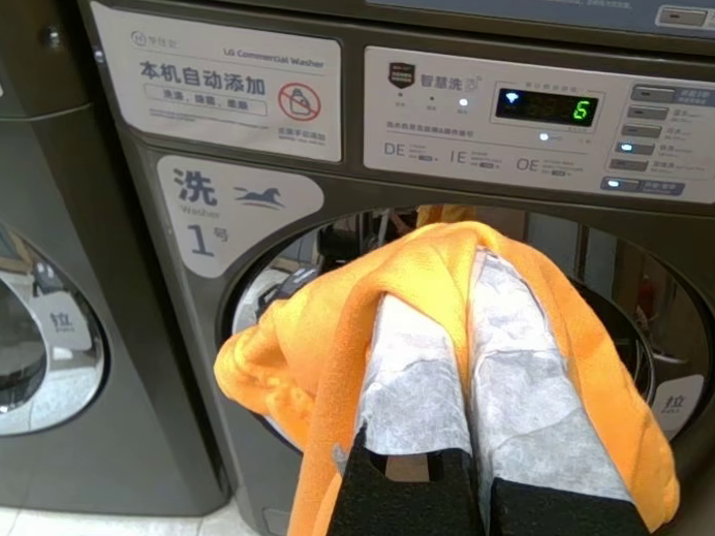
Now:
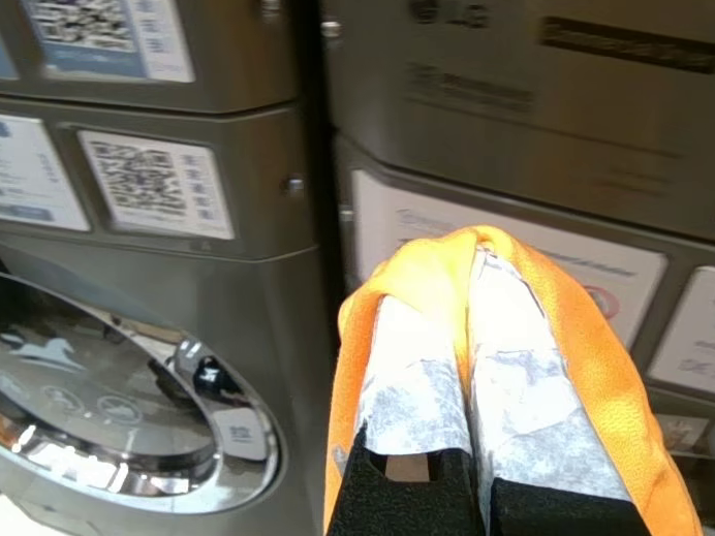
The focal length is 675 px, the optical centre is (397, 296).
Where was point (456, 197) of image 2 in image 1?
[172, 11]
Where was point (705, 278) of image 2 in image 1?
[372, 57]
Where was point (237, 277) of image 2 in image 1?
[19, 139]
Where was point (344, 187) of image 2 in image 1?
[90, 27]
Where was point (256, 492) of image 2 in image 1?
[92, 391]
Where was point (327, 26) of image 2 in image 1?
out of view
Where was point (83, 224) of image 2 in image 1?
out of view
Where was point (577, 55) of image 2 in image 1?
out of view
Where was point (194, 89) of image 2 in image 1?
out of view
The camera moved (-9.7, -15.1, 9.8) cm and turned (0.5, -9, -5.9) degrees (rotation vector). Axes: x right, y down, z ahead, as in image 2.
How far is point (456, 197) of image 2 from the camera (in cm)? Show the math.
In image 1: (172, 11)
Lens distortion: small
Corrected for the turn = (172, 11) rotated by (-0.5, 9, 5.9) degrees = (314, 12)
Parallax in y = 12 − 197 = -185 px
Pixels from centre = 12 − 296 = -284 px
Depth = (focal length × move down − pixels from centre × move ahead) ÷ parallax = (675 × (-15.1) − (-284) × 9.8) ÷ (-185) = (-10192.5 − (-2783.2)) ÷ (-185) = -7409.3 ÷ (-185) = 40.1 cm
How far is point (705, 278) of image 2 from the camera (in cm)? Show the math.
In image 1: (372, 57)
Lens distortion: small
Corrected for the turn = (372, 57) rotated by (-0.5, 9, 5.9) degrees = (503, 66)
Parallax in y = 66 − 278 = -212 px
Pixels from centre = 66 − 296 = -230 px
Depth = (focal length × move down − pixels from centre × move ahead) ÷ parallax = (675 × (-15.1) − (-230) × 9.8) ÷ (-212) = (-10192.5 − (-2254)) ÷ (-212) = -7938.5 ÷ (-212) = 37.4 cm
